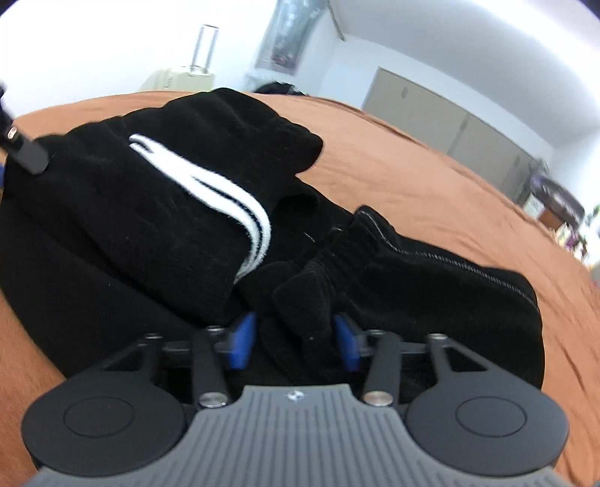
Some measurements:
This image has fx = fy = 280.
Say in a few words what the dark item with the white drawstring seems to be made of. Soft black fabric
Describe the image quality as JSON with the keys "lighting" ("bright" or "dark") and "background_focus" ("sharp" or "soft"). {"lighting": "bright", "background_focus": "soft"}
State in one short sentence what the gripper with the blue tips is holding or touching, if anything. Its blue tips appear to be touching a black garment.
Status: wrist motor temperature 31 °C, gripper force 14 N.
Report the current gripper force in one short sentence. The gripper force is 14 N.
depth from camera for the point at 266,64 7.1ft.
